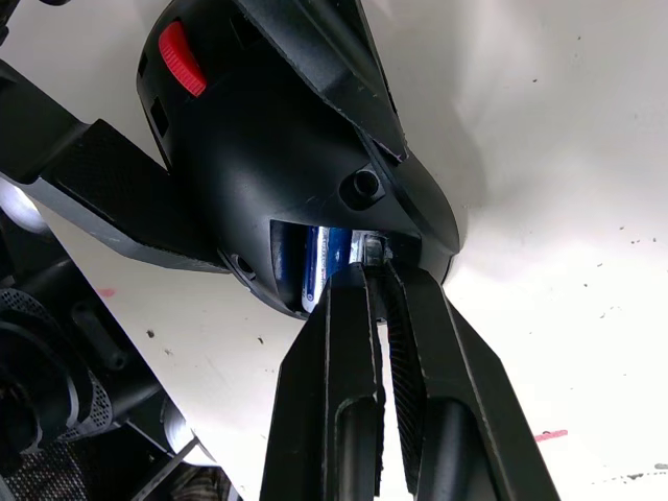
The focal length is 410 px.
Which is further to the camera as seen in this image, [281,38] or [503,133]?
[503,133]

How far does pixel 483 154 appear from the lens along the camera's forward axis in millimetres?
102

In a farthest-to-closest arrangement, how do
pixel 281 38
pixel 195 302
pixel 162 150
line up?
pixel 195 302
pixel 162 150
pixel 281 38

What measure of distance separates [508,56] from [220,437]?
171mm

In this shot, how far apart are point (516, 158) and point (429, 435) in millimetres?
71

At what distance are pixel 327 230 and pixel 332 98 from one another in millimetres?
36

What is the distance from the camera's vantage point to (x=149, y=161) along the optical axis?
107mm

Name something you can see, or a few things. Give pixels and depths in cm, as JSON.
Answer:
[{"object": "small silvery receiver", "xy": [372, 247], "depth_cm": 10.0}, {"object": "blue battery", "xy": [319, 261], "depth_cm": 10.3}]

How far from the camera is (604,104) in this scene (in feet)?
0.298

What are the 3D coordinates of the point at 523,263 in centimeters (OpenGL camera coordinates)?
(5.0, -0.4, -10.8)

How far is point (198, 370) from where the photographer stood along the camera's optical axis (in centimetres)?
16.2

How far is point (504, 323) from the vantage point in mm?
115

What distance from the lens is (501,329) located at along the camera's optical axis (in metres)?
0.116

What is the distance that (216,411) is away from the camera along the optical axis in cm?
16.7

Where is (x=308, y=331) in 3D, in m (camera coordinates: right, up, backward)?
(-0.005, -0.015, -0.077)

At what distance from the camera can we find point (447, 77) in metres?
0.099

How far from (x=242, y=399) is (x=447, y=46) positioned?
0.453 feet

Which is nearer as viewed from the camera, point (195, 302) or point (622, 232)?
point (622, 232)
